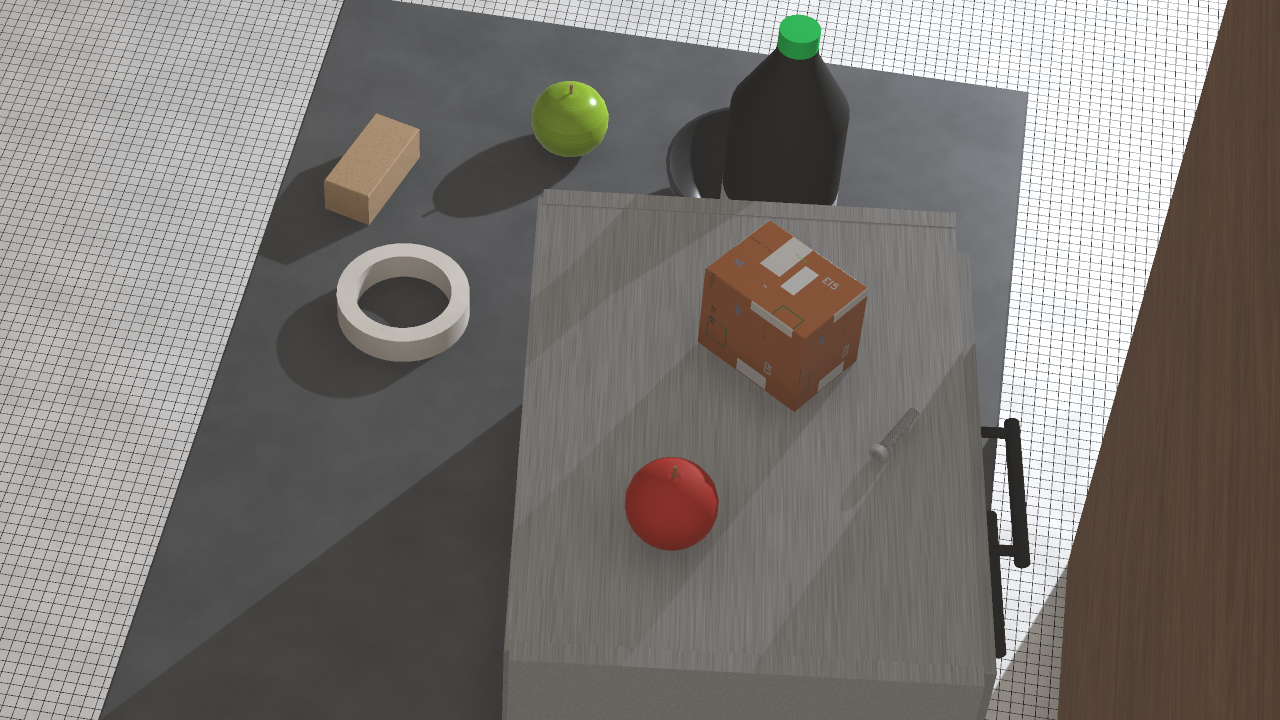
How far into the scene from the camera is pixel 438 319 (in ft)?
7.005

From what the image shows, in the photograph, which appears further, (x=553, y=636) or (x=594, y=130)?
(x=594, y=130)

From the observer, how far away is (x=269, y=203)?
3.153m

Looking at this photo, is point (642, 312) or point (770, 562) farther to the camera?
point (642, 312)

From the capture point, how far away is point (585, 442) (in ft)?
5.916

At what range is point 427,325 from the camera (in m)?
2.131

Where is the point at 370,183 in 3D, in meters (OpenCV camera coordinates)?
(-0.218, -0.143, 2.214)

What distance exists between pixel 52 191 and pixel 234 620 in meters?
1.297

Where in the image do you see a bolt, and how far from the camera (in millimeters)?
(893, 436), 1808 millimeters

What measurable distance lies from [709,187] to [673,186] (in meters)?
0.073

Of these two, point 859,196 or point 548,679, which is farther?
point 859,196

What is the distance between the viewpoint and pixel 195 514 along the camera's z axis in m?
2.029

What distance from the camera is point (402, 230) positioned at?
7.310 feet

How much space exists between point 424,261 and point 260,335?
143mm

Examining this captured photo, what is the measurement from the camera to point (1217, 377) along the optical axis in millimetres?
2016

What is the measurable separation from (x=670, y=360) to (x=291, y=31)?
5.271 feet

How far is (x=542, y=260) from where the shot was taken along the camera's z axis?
190.8 cm

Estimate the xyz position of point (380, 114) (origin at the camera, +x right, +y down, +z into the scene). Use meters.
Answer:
(-0.219, -0.207, 2.314)
